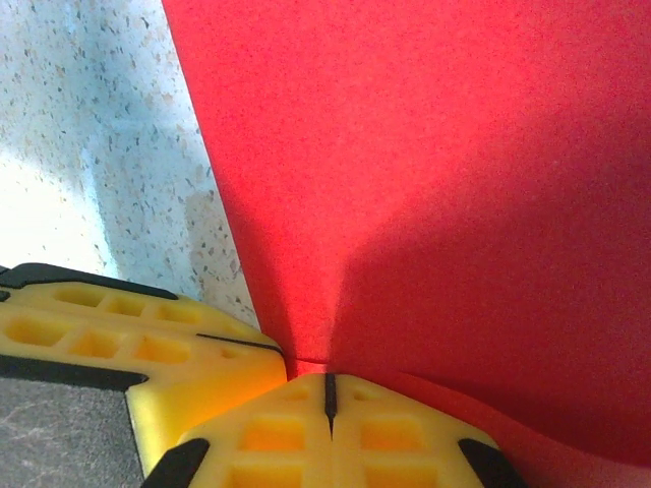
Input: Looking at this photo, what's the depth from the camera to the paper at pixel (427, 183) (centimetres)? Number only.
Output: 6.6
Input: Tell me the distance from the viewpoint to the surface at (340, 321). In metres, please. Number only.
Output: 0.086
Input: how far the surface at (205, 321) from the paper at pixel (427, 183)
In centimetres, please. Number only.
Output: 6.7
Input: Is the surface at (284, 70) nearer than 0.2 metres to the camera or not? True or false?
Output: true
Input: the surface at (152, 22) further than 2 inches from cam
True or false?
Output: true
